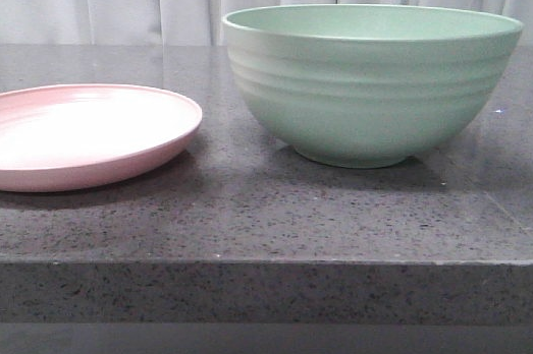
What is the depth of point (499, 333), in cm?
29.3
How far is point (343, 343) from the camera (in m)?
0.29
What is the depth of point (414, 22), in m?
0.42
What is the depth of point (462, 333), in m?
0.29
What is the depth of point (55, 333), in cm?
29.1
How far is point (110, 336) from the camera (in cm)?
29.2
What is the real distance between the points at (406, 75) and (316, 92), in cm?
4.9
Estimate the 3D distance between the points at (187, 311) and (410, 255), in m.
0.12
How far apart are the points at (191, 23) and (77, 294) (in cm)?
64.6
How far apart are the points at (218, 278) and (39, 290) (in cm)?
9.2
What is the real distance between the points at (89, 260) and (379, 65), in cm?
18.4
